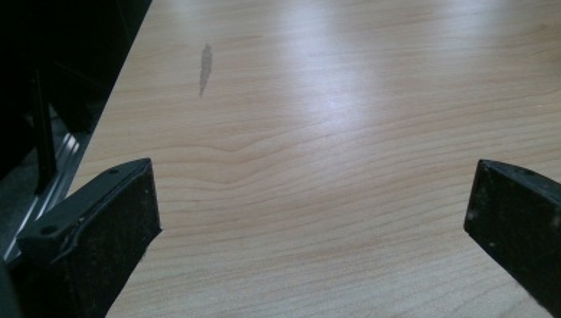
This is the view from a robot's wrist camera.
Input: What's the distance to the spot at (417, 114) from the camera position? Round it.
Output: 9 inches.
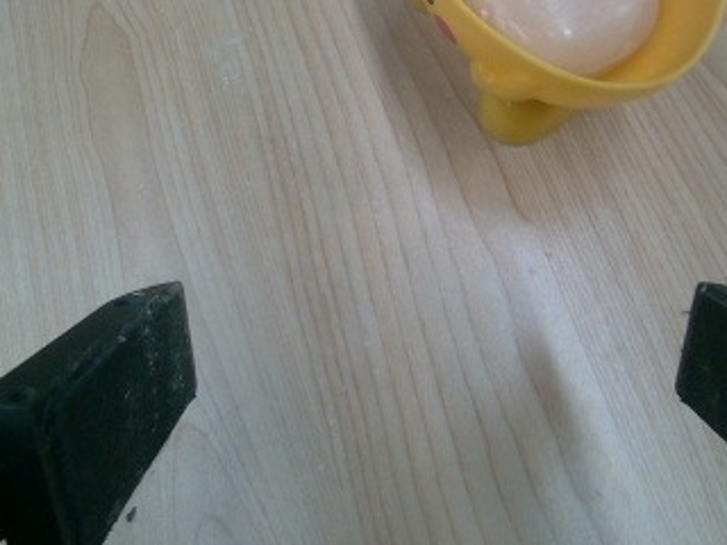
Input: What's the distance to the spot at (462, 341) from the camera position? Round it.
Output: 6 inches.
